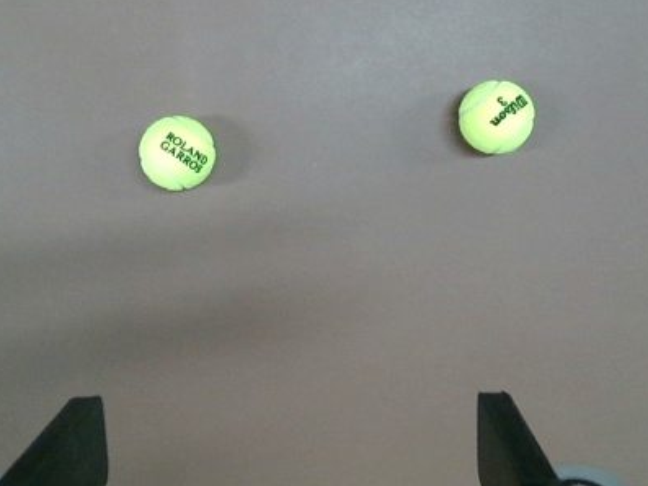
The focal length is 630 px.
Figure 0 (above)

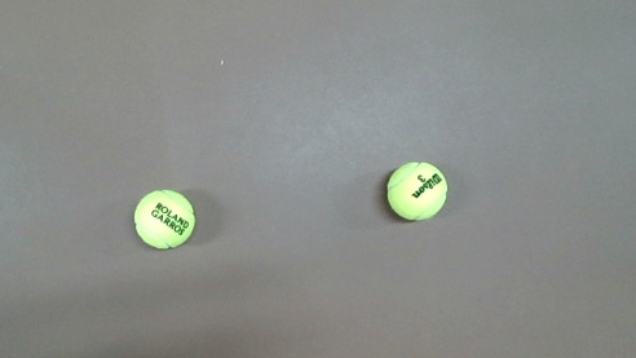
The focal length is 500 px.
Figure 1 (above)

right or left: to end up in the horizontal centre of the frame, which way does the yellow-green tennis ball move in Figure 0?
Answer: right
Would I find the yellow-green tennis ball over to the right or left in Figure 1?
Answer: left
